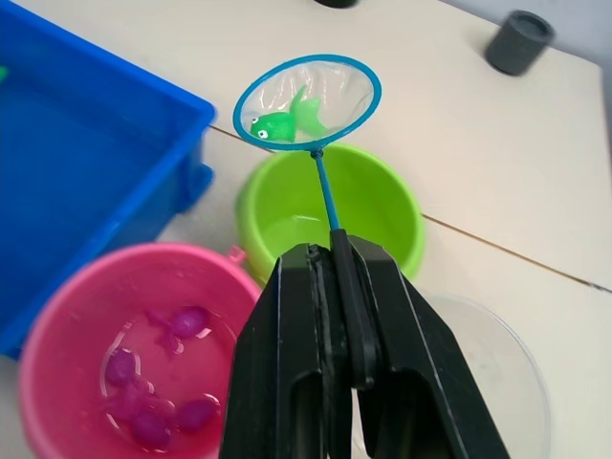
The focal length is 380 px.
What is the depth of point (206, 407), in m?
0.219
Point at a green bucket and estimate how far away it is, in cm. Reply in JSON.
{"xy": [360, 182], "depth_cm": 27.4}
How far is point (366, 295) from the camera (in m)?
0.068
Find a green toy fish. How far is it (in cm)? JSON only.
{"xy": [277, 126], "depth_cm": 19.3}
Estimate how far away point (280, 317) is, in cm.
6.3
